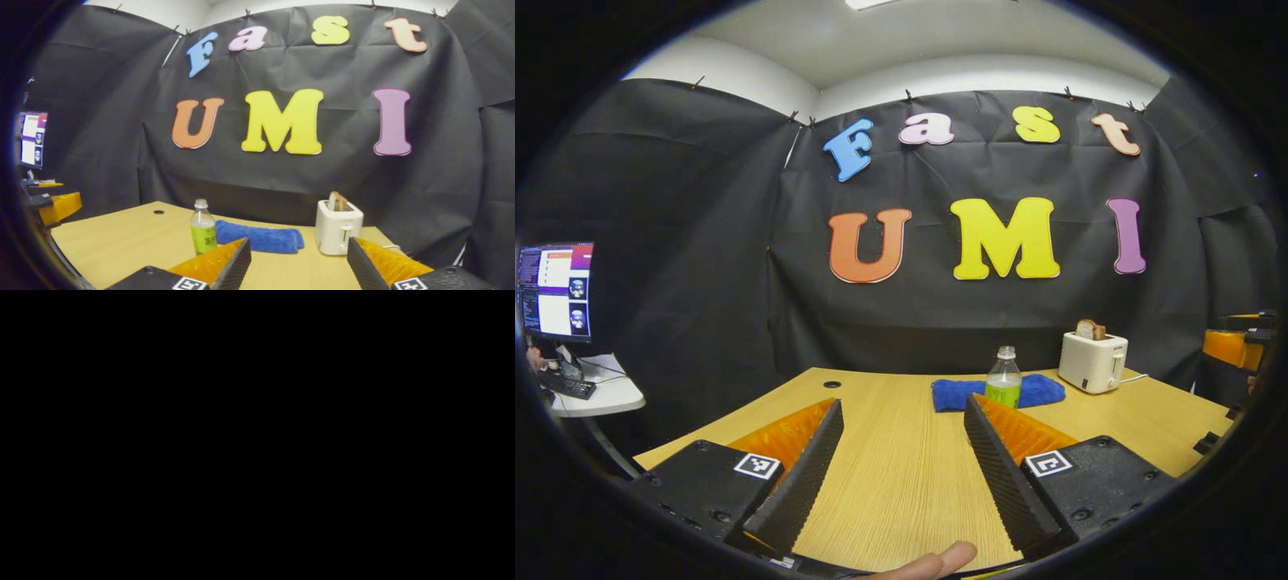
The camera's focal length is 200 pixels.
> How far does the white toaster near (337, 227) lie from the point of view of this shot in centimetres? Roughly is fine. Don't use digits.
Forty-seven centimetres.
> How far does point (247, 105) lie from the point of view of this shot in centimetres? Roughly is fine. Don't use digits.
Eighty-nine centimetres.
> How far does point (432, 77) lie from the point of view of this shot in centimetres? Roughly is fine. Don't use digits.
Fifty-one centimetres.
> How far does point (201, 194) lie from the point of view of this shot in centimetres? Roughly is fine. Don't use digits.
Ninety centimetres.
